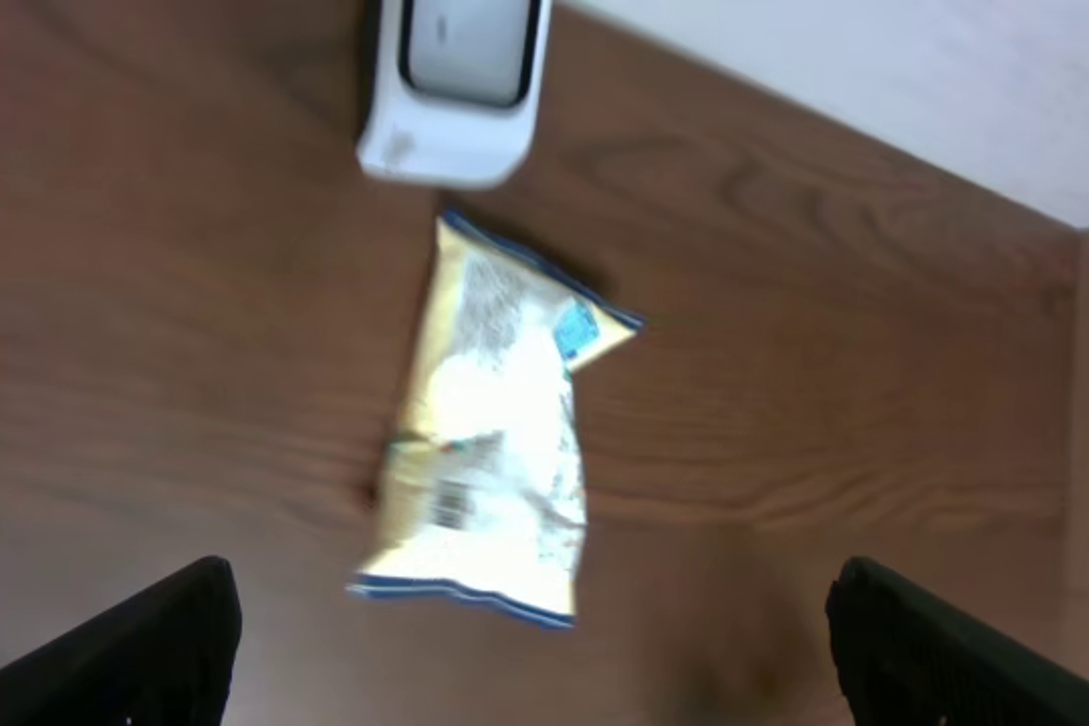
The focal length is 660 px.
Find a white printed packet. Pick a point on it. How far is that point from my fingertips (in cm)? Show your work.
Where the fingertips would meet: at (523, 596), depth ~ 9.5 cm
White printed packet: at (480, 472), depth ~ 36.0 cm
Forward = object depth - fingertip depth = 36.0 - 9.5 = 26.5 cm
Right of the fingertips ~ -2.6 cm
Down from the fingertips ~ 2.6 cm
Distance = sqrt(forward**2 + right**2 + down**2) = sqrt(26.5**2 + (-2.6)**2 + 2.6**2) = 26.8 cm
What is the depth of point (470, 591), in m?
0.350
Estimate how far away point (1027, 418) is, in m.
0.714
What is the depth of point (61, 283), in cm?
30.6
